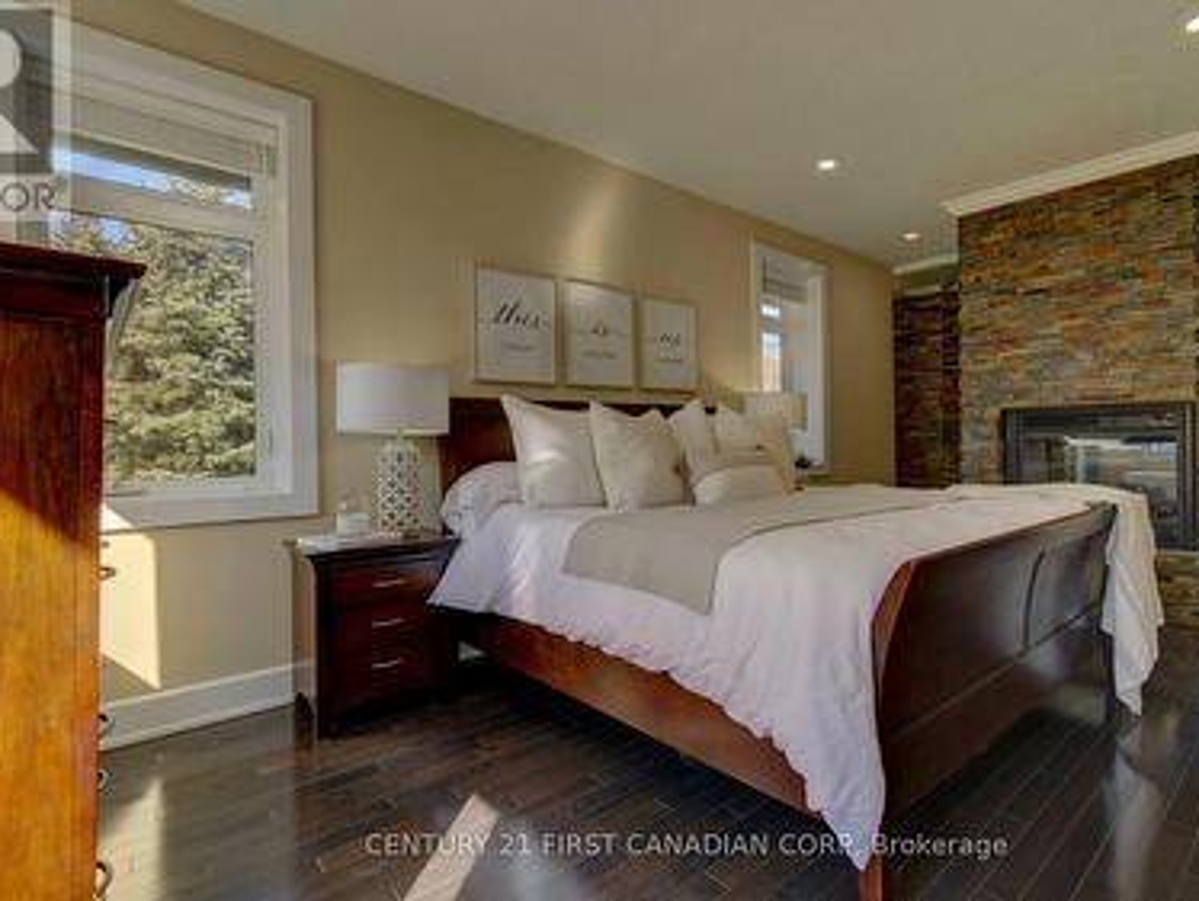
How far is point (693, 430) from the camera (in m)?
3.471
